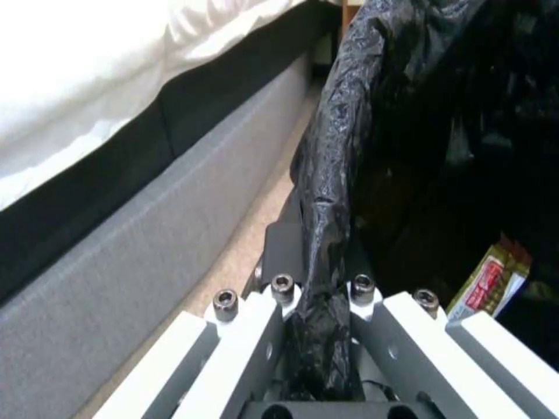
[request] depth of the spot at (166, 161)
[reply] Approximately 48.2 cm.
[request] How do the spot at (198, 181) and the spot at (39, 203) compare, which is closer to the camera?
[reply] The spot at (39, 203).
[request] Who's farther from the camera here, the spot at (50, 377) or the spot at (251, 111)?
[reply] The spot at (251, 111).
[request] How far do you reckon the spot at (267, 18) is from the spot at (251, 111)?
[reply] Approximately 15.0 cm.
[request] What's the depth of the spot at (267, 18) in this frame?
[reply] Approximately 58.8 cm.
